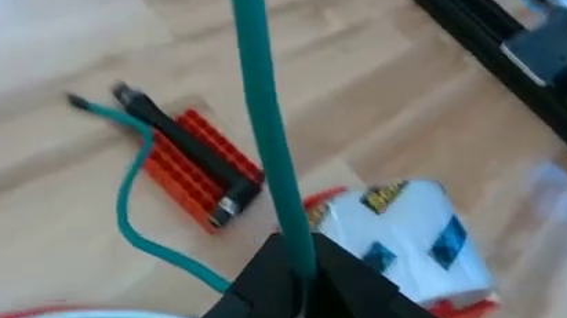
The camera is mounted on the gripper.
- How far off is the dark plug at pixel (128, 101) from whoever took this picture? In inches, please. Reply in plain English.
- The range from the camera to the dark plug at pixel (128, 101) is 9.8 inches.
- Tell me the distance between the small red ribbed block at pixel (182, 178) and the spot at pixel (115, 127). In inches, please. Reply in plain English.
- The 3D distance between the small red ribbed block at pixel (182, 178) and the spot at pixel (115, 127) comes to 2.2 inches.
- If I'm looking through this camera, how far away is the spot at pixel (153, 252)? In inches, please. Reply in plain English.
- The estimated depth of the spot at pixel (153, 252) from the camera is 8.7 inches.
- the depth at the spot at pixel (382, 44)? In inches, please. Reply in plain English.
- The spot at pixel (382, 44) lies at roughly 15.9 inches from the camera.
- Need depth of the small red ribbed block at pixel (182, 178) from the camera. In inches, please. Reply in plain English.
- The small red ribbed block at pixel (182, 178) sits 9.3 inches from the camera.
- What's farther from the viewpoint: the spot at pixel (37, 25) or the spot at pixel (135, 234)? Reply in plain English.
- As for the spot at pixel (37, 25) and the spot at pixel (135, 234), the farther away is the spot at pixel (37, 25).
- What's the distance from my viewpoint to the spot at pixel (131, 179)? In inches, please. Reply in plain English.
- The picture puts the spot at pixel (131, 179) at a depth of 9.4 inches.
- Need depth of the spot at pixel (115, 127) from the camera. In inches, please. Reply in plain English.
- In camera coordinates, the spot at pixel (115, 127) has a depth of 9.9 inches.
